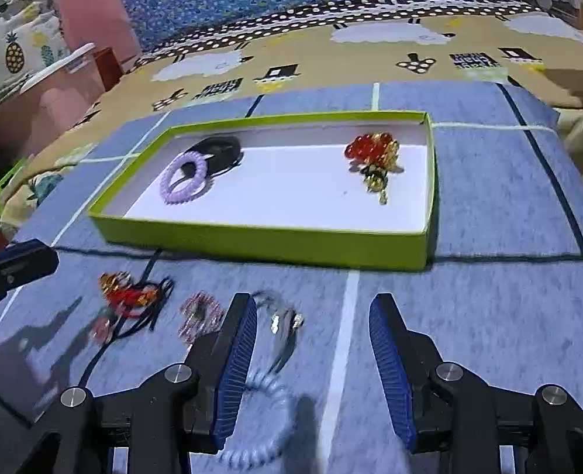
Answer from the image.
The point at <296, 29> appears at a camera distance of 102.5 centimetres.
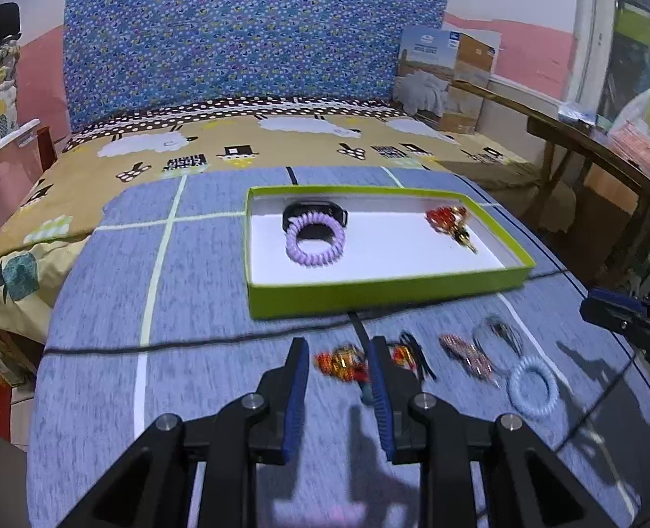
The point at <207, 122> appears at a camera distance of 87.4 centimetres.
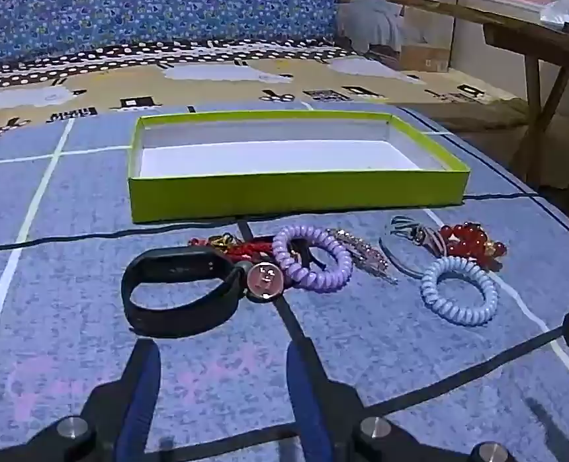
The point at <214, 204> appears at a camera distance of 27.8 centimetres.
